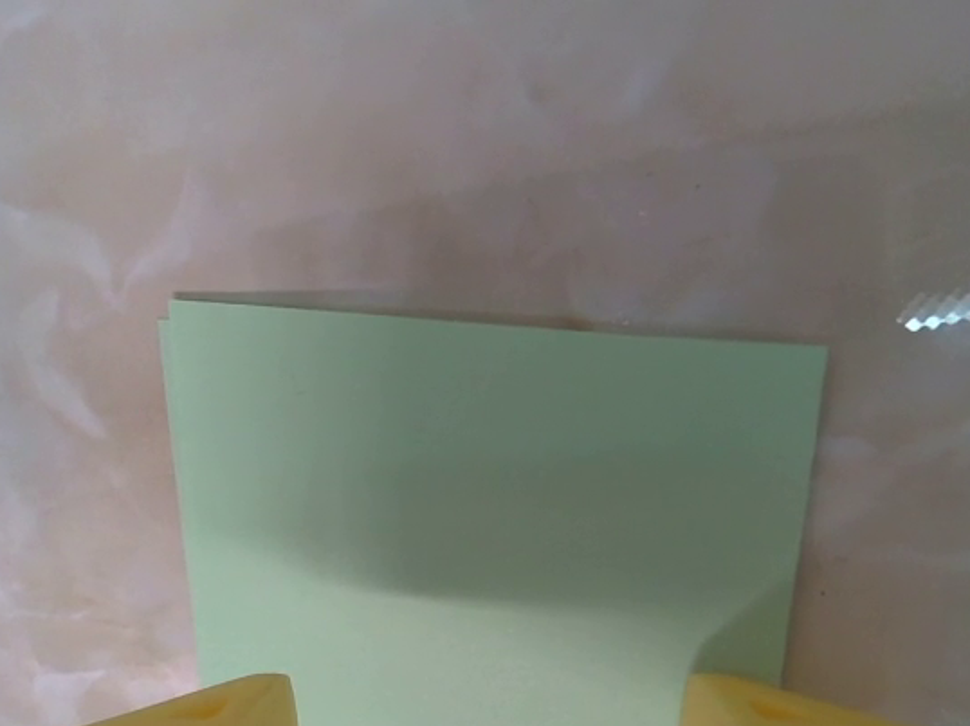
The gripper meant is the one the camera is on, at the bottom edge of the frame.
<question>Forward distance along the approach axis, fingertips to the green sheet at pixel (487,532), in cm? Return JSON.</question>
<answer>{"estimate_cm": 1.6}</answer>
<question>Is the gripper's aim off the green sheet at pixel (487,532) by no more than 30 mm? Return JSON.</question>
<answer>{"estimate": true}</answer>
